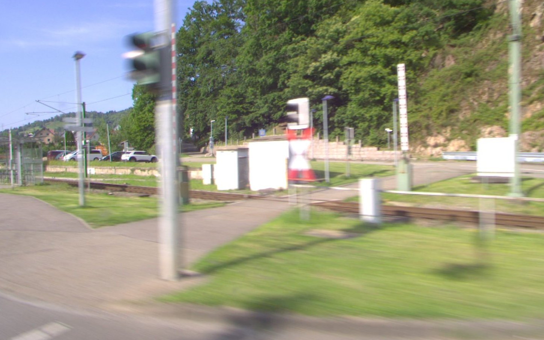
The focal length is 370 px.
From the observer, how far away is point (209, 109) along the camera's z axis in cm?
7763

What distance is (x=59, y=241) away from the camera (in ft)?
24.3

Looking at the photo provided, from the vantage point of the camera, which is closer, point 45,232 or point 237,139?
point 45,232

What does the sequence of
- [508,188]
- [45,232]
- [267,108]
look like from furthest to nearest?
[267,108], [508,188], [45,232]

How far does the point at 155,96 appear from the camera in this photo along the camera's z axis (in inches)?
192

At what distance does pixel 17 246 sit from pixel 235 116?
5553 centimetres

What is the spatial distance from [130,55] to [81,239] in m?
4.42

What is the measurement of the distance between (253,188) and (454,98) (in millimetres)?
26646

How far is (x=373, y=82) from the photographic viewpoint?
135 feet

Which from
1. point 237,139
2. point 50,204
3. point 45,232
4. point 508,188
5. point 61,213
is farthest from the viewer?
point 237,139

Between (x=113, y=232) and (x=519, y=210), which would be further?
(x=519, y=210)

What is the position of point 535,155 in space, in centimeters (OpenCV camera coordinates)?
(1899, -97, 2568)

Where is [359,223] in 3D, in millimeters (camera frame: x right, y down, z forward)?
(1940, 1131, 8129)

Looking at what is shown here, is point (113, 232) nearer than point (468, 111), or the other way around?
point (113, 232)

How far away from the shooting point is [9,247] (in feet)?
22.6

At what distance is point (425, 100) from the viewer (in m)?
38.5

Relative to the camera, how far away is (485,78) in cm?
3591

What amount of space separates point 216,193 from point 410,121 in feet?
82.1

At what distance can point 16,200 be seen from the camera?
552 inches

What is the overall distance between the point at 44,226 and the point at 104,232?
55.9 inches

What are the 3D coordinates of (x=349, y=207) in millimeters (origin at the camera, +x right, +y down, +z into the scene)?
(2644, 1238, 12507)

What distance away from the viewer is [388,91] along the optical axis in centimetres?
3767

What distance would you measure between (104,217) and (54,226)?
1.39 meters
